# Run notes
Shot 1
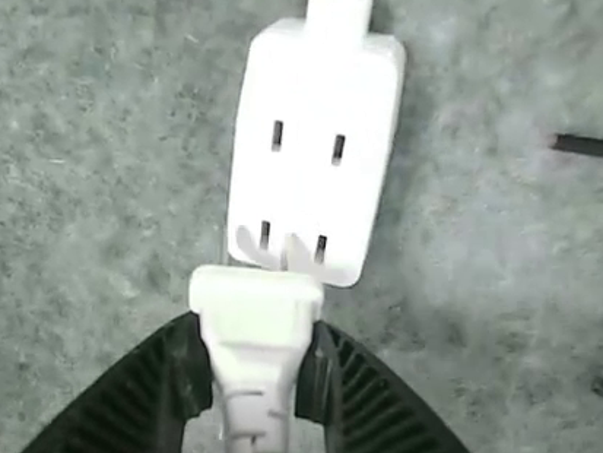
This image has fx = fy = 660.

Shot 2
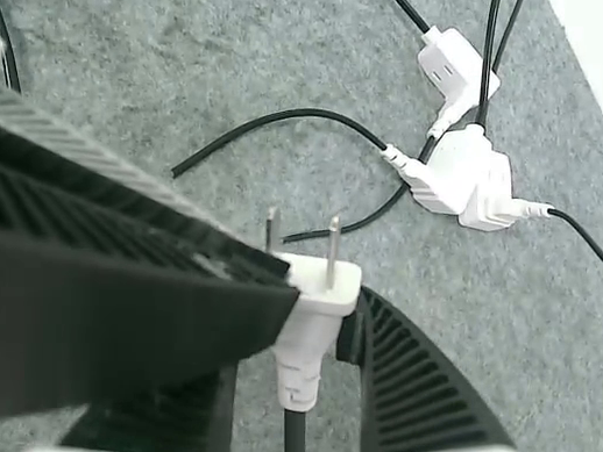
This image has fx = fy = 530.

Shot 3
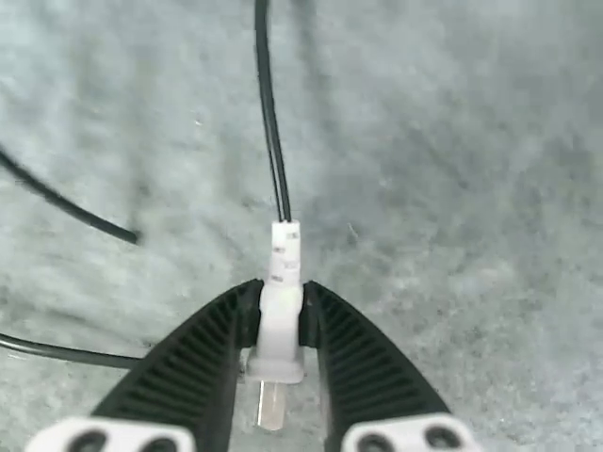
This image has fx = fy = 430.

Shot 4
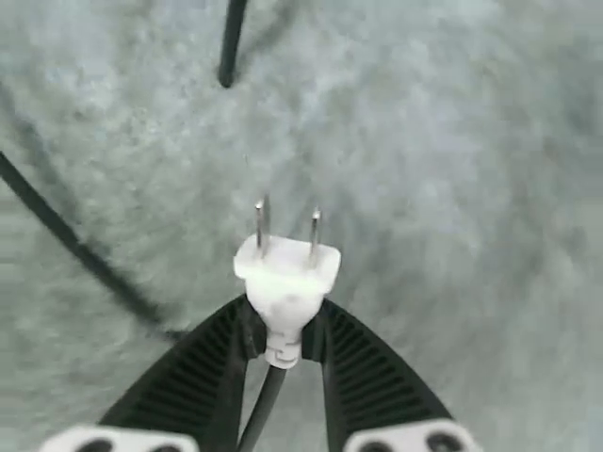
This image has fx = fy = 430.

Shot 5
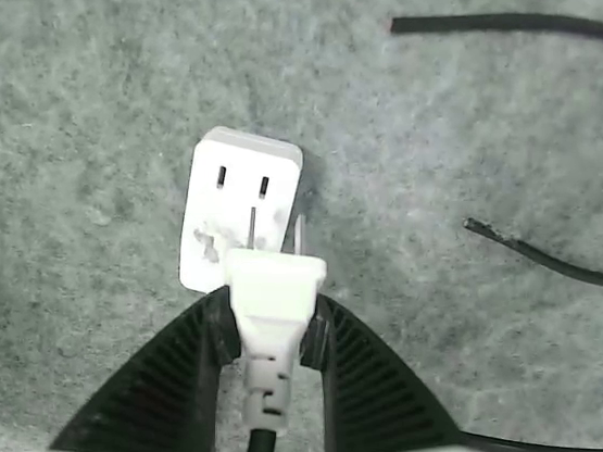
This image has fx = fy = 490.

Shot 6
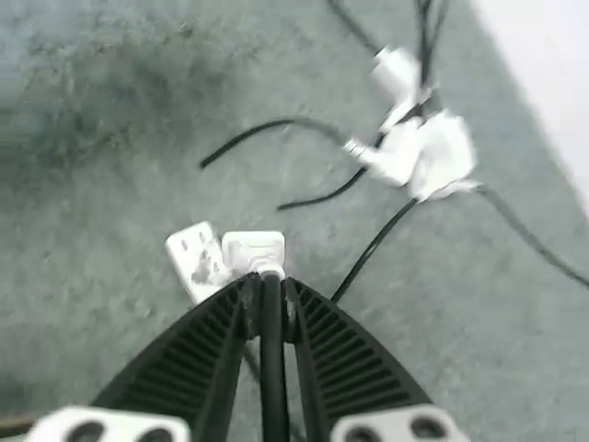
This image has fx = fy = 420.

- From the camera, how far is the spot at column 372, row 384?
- Approx. 8.8 centimetres
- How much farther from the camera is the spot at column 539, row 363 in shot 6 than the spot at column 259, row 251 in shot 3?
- 25.8 centimetres
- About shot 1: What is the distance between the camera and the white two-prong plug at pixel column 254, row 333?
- Approx. 12.5 centimetres
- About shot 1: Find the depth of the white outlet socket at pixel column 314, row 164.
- Approx. 14.6 centimetres
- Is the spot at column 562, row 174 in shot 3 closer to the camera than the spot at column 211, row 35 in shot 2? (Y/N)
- Y
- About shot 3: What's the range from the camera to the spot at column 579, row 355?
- Approx. 14.8 centimetres
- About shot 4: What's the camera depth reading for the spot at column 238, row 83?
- Approx. 12.8 centimetres
